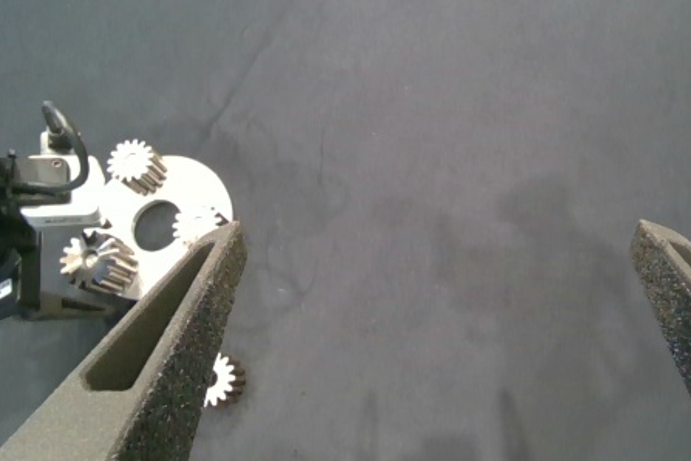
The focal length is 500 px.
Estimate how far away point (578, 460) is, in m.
0.375
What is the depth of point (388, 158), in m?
0.462
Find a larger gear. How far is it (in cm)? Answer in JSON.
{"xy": [98, 260], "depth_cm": 41.8}
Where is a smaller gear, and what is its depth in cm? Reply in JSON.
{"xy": [135, 166], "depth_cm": 44.4}
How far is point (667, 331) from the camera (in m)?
0.111
